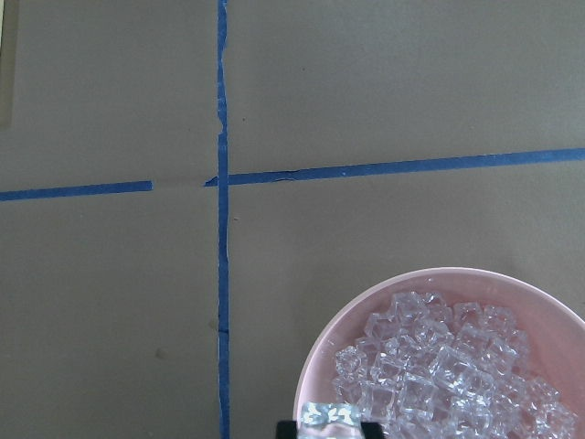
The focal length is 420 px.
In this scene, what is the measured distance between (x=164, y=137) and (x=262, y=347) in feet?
0.74

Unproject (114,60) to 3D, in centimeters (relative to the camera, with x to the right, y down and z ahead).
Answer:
(-18.6, -16.4, 43.9)

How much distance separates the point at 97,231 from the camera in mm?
419

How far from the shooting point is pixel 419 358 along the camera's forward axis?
31.1cm

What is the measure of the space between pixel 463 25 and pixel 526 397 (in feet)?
1.03

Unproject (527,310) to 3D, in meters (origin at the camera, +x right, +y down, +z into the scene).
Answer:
(0.158, 0.062, 0.285)

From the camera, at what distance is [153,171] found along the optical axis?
417 mm

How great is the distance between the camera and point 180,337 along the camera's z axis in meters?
0.39

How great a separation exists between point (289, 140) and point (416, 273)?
0.609ft

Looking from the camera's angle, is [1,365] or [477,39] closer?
[477,39]

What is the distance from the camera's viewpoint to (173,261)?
0.40 metres

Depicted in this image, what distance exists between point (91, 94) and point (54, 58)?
6.6 centimetres

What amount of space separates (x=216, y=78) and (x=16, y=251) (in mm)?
270

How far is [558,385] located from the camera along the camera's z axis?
0.978ft

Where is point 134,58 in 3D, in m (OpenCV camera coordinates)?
(-0.164, -0.164, 0.436)

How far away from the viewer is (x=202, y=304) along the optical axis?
39.3cm

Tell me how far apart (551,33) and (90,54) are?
0.45m

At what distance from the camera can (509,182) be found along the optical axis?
14.22 inches

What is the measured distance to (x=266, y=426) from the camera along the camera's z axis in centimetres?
36.9

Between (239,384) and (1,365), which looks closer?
(239,384)
